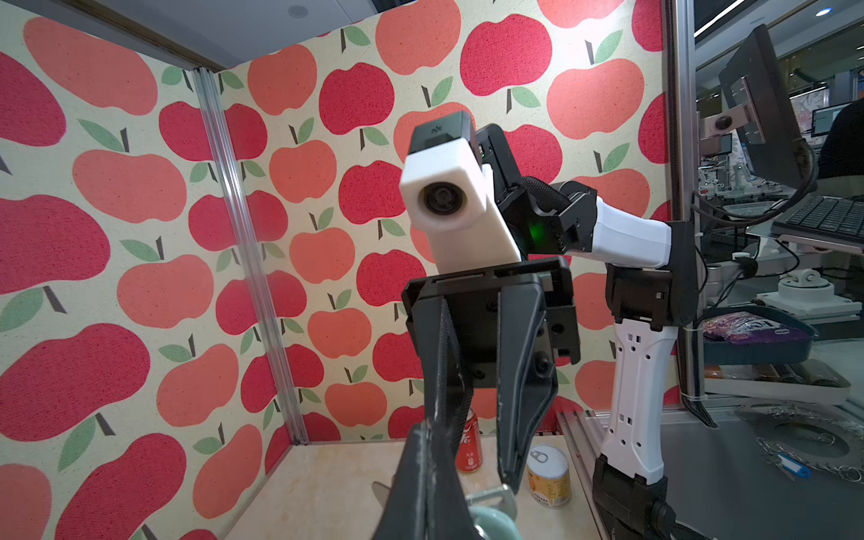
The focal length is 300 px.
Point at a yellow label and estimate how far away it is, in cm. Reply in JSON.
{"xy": [550, 490], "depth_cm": 53.5}
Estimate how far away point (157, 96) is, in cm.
67.4
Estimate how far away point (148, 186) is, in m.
0.630
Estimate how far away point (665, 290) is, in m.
0.369
